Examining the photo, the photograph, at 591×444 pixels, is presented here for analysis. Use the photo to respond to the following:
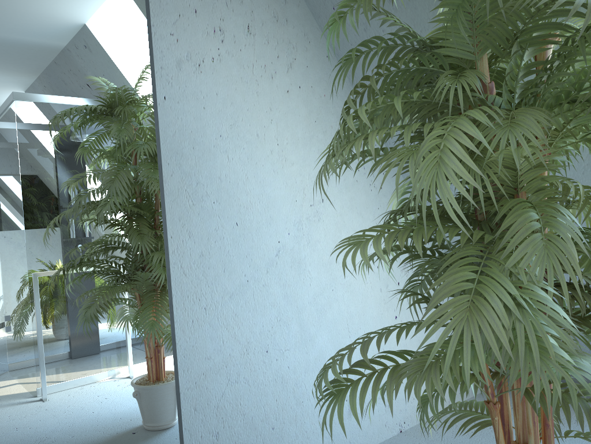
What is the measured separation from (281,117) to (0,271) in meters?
1.18

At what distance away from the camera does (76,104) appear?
5.35 feet

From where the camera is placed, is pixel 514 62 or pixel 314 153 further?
pixel 314 153

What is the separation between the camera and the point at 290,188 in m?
2.15

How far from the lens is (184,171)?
6.05 ft

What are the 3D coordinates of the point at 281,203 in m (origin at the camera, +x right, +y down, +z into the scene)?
(-0.06, -0.08, 2.11)

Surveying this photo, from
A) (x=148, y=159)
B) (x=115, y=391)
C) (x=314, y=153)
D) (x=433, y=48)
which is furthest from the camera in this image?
(x=314, y=153)

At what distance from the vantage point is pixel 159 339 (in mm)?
1768

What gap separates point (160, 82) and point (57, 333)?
2.95ft

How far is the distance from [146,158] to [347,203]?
3.17ft

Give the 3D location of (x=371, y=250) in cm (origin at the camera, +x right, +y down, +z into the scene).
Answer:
(36, 14, 244)

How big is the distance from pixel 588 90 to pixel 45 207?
147cm

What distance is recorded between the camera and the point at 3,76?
1.51 meters

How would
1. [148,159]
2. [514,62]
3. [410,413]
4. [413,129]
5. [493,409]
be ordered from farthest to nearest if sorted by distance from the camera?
[410,413]
[148,159]
[493,409]
[514,62]
[413,129]

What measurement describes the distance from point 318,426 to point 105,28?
5.73 feet

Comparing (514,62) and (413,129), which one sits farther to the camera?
(514,62)

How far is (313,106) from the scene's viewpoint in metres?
2.25

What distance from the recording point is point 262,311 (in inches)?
79.8

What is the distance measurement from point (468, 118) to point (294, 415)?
154 centimetres

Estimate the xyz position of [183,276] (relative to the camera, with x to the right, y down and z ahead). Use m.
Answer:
(-0.40, 0.19, 1.82)

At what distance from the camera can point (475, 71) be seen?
107 centimetres

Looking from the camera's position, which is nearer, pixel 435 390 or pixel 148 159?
pixel 435 390

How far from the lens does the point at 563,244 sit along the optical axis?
0.90 metres
